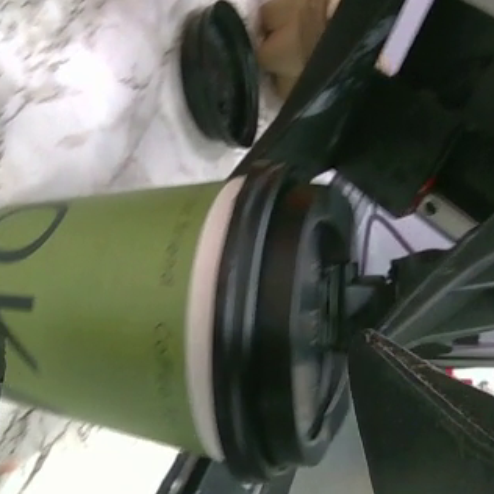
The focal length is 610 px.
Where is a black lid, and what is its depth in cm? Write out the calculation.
Pixel: (218, 49)
Edges: (219, 0), (219, 139)
Span in pixels = 139 − 0 = 139 px
True span ≈ 8.5 cm
Depth = focal length × true span / span in pixels = 610 × 8.5 / 139 = 37.3 cm
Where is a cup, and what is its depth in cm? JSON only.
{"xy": [161, 315], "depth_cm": 15.3}
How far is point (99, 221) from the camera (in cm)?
17.7
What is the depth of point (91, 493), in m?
0.27
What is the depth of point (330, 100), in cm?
22.6
